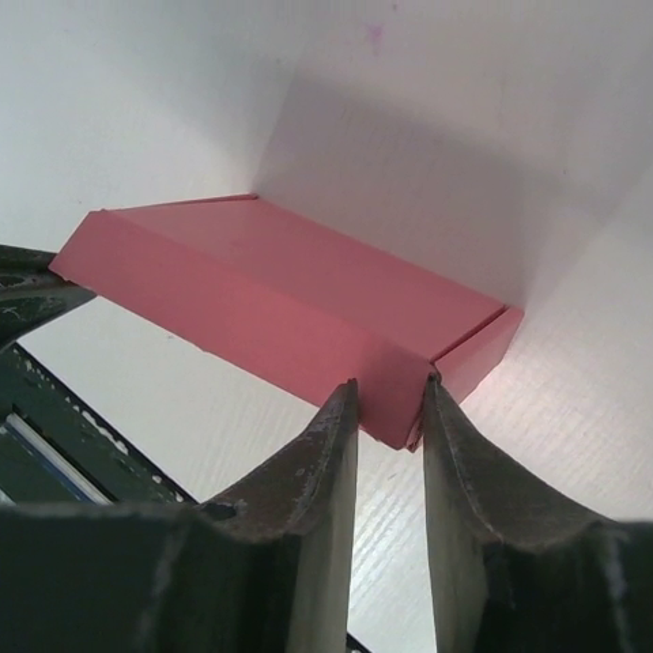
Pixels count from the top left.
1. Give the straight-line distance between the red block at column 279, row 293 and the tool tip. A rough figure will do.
Something like 4cm.
